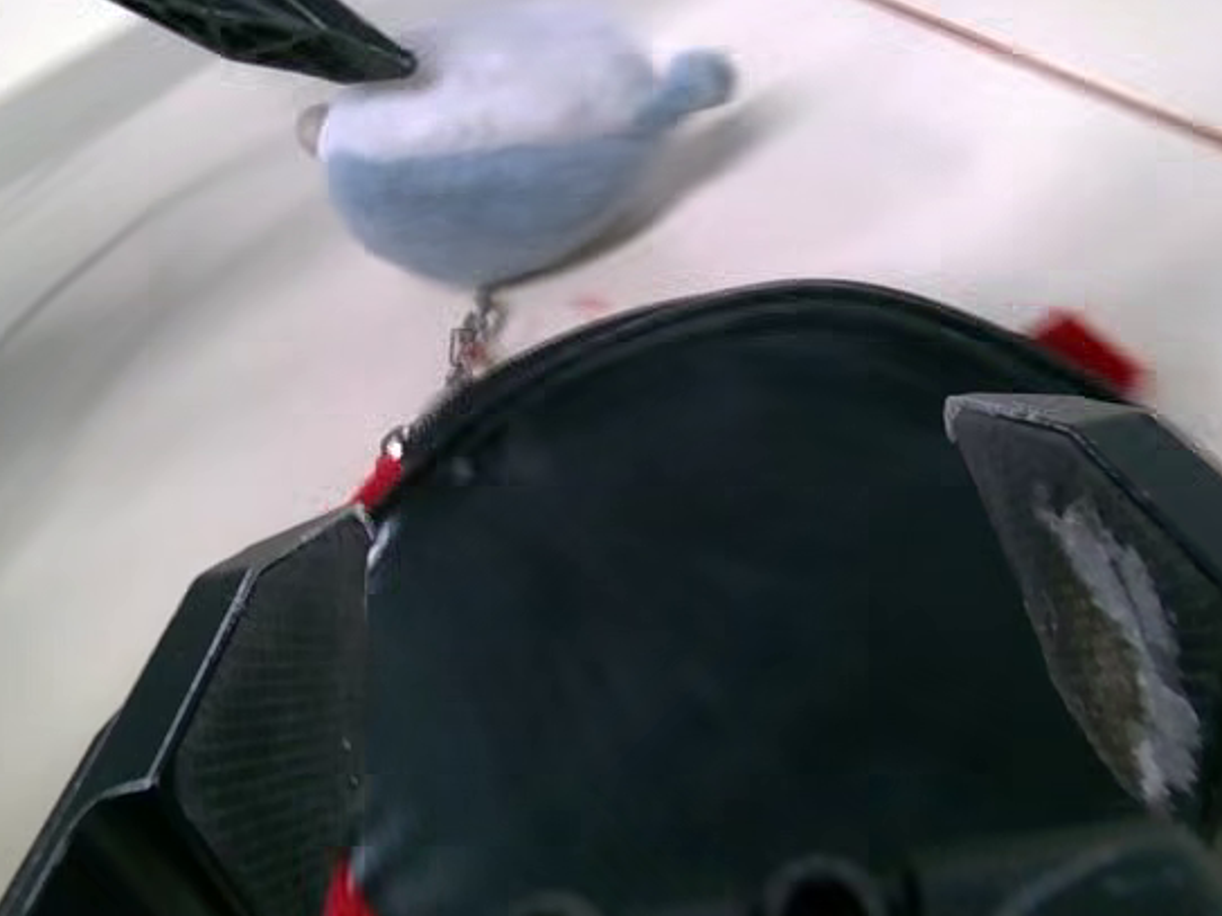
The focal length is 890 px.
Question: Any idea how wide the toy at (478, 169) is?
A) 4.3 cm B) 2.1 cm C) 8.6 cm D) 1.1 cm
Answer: C

